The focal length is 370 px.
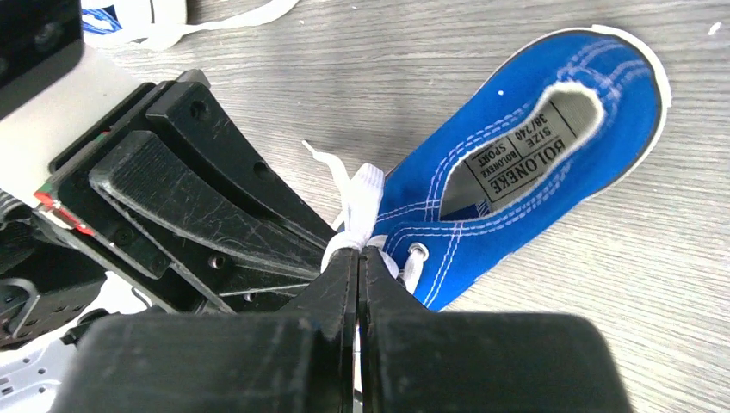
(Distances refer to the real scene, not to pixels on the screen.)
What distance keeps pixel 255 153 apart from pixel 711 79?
17.5cm

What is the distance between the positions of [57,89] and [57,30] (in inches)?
0.75

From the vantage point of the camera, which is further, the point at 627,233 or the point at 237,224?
the point at 627,233

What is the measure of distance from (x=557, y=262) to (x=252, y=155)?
0.521 ft

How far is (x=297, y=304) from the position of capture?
85mm

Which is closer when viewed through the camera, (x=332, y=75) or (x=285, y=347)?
(x=285, y=347)

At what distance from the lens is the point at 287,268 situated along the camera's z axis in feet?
0.47

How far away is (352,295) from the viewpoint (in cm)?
9.1

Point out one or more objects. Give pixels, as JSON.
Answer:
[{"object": "white lace", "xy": [361, 202]}]

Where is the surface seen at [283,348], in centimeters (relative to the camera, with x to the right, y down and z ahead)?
(-0.7, 1.2, 3.3)

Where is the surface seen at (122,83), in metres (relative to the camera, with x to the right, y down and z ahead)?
(-0.090, -0.046, 0.136)

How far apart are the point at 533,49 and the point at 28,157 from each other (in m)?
0.19

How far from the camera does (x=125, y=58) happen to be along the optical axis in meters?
0.41

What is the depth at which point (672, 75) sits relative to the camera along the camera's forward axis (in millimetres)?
142

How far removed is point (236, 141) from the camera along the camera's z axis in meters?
0.14

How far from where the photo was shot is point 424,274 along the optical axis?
0.16 meters

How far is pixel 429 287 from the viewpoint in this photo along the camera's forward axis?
0.536ft

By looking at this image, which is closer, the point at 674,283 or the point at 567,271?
the point at 674,283
